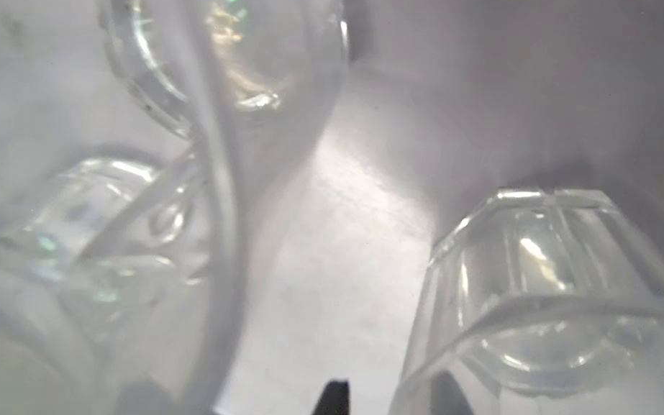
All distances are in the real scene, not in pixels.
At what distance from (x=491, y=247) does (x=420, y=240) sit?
2.0cm

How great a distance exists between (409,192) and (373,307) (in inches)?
1.50

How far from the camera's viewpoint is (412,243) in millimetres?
139

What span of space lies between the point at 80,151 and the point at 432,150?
10.2 centimetres

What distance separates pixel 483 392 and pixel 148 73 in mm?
120

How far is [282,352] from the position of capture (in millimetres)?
167

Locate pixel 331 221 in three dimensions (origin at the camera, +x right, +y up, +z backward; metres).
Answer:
(0.001, -0.003, -0.142)

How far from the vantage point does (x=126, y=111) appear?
5.57 inches

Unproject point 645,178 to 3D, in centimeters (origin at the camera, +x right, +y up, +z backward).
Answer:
(8.1, 0.7, -11.5)

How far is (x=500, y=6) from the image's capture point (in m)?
0.105

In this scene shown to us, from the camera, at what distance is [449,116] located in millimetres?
120

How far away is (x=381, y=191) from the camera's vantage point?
13.4cm

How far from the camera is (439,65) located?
0.377 ft

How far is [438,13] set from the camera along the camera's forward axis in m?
0.109

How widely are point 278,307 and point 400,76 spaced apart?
0.260 feet

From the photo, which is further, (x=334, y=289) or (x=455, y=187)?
(x=334, y=289)

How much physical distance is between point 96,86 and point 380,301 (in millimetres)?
99

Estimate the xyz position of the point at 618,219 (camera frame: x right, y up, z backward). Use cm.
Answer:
(7.6, -0.3, -12.1)

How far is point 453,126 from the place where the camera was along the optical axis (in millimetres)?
121
